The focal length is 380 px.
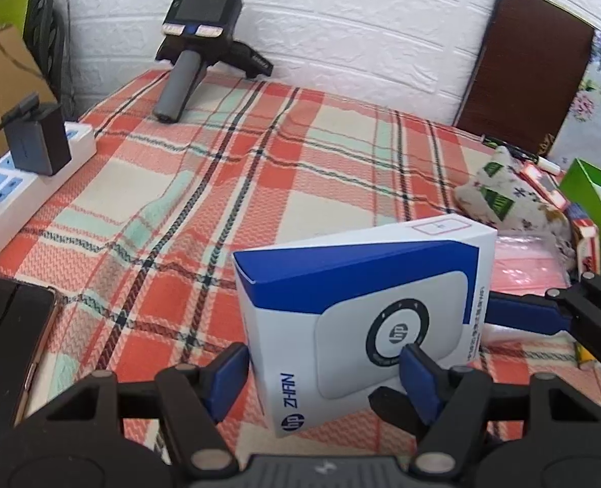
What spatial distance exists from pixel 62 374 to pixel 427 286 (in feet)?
0.644

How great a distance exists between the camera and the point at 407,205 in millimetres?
348

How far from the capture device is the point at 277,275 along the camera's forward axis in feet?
0.399

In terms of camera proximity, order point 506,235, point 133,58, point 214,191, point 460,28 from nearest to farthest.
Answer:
point 506,235
point 214,191
point 460,28
point 133,58

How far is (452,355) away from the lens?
16.2 centimetres

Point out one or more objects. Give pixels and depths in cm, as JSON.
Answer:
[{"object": "power strip", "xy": [12, 189], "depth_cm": 24.7}, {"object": "floral pouch", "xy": [511, 199], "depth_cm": 30.3}]

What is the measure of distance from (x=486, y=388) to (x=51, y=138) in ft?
1.045

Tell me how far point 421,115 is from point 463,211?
0.821 feet

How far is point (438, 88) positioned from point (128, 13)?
0.504 meters

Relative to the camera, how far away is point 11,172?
26.1cm

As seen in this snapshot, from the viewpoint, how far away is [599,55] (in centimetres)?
38.0

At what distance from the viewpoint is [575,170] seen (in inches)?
14.35

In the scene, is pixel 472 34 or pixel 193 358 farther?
pixel 472 34

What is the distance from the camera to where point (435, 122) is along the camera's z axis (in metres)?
0.514

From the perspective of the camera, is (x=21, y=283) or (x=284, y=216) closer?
(x=21, y=283)

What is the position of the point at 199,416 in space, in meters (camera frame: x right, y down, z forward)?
(-0.022, 0.037, 0.073)

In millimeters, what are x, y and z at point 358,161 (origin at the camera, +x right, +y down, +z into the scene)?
(60, -87, 388)

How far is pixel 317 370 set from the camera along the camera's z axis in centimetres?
13.3
